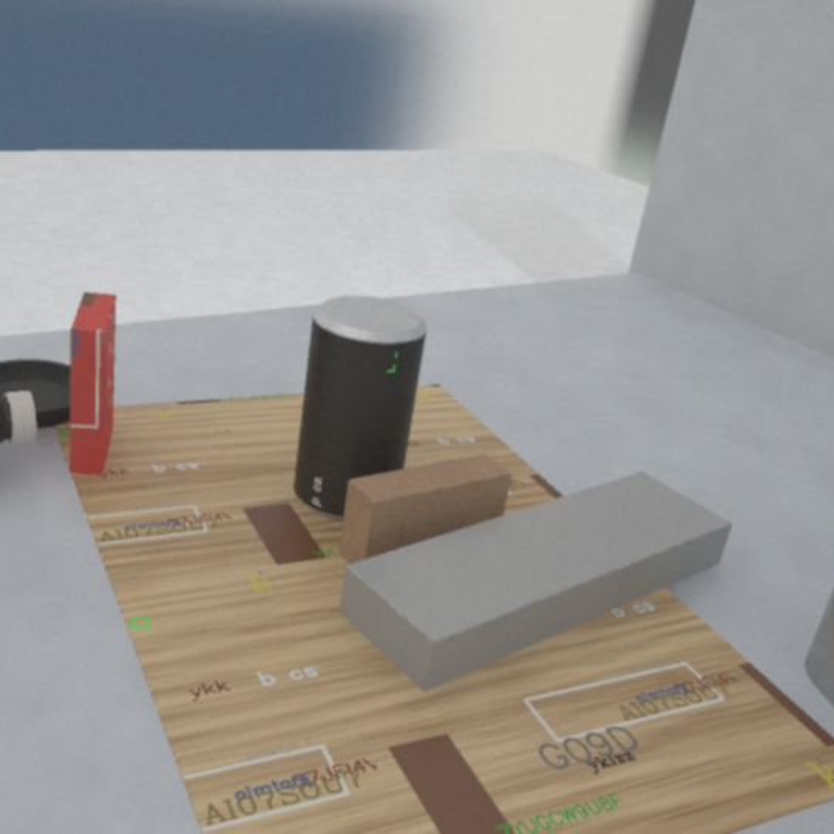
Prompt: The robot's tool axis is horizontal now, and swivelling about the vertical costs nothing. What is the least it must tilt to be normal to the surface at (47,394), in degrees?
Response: 90 deg.

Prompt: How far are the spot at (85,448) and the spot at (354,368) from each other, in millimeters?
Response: 175 millimeters.

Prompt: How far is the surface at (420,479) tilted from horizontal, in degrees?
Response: 0 deg.

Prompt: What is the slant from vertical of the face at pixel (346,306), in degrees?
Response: 90 deg.

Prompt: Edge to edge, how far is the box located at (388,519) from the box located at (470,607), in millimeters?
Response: 11 millimeters.

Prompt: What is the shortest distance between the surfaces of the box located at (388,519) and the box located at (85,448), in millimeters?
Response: 157 millimeters.

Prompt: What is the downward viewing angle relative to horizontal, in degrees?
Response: 25 deg.

